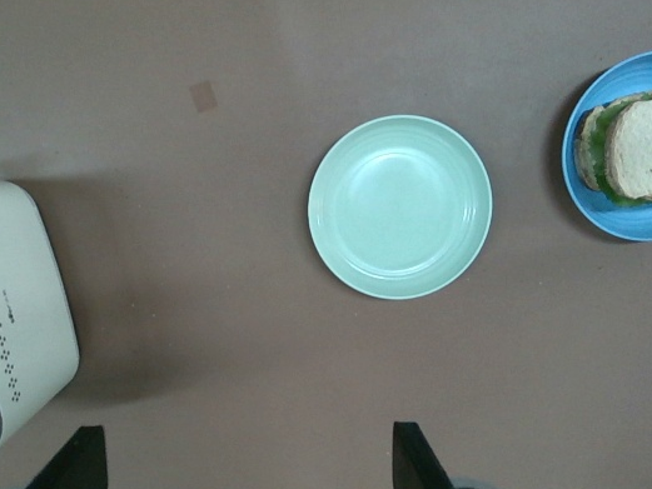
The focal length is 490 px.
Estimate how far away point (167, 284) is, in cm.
56.8
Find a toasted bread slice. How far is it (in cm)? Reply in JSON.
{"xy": [642, 145], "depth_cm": 47.0}
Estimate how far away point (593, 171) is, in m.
0.515
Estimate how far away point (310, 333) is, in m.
0.575
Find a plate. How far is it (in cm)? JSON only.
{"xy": [399, 205], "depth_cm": 54.2}
